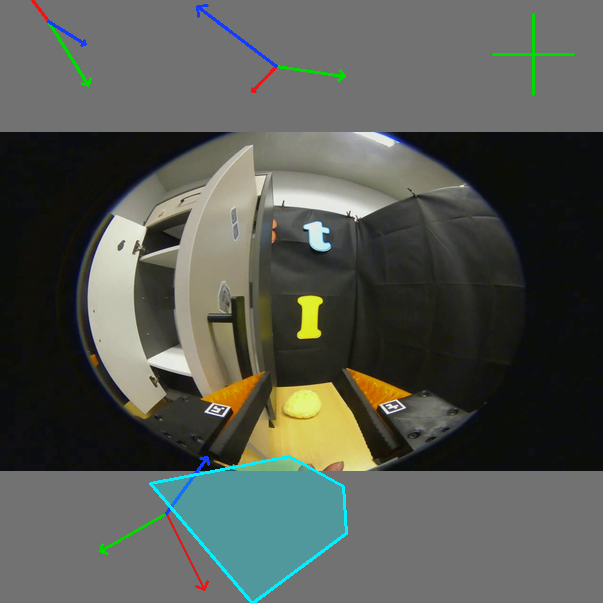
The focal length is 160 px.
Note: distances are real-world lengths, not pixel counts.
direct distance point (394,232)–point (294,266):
73.0 cm
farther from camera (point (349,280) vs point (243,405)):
point (349,280)
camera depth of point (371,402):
7.5 cm
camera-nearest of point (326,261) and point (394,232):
point (394,232)
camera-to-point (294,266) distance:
98.5 cm
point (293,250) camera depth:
97.9 cm
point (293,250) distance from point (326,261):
25.0 cm
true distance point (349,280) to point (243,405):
109.3 cm
